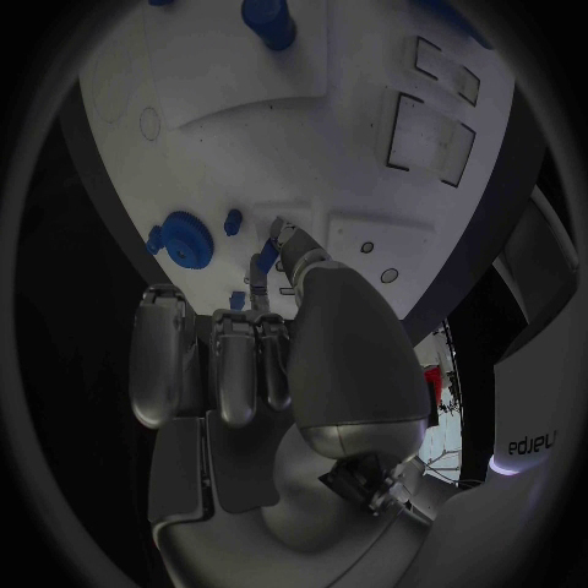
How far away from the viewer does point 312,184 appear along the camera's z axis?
0.395 ft

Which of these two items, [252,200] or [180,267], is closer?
[252,200]

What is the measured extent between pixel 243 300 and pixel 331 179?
0.167 m

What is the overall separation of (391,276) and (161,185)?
0.848 ft

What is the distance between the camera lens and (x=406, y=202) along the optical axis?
0.388ft

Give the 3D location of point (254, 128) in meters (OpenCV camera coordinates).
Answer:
(-0.025, -0.093, 0.092)

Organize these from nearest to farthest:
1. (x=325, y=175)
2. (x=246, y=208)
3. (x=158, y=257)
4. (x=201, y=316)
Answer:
(x=325, y=175), (x=246, y=208), (x=158, y=257), (x=201, y=316)

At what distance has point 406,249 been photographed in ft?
0.475

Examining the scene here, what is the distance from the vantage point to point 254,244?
6.58 inches

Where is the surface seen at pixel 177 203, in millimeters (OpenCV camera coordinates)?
(-112, -71, 130)

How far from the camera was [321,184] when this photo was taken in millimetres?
120

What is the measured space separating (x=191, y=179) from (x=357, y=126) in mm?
136

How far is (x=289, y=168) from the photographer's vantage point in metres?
0.112

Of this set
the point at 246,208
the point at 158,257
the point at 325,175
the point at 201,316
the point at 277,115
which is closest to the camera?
the point at 277,115

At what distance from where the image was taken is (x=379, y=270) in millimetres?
169

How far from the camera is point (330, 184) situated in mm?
119

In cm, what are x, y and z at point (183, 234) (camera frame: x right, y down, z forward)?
(-10.7, -4.7, 14.0)

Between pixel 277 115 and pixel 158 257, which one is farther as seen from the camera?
pixel 158 257

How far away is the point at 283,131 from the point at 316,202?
0.178 ft

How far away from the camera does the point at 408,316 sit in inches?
9.94

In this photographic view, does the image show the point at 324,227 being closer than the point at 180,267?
Yes

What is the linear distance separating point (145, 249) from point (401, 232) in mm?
312

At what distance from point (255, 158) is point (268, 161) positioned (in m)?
0.010
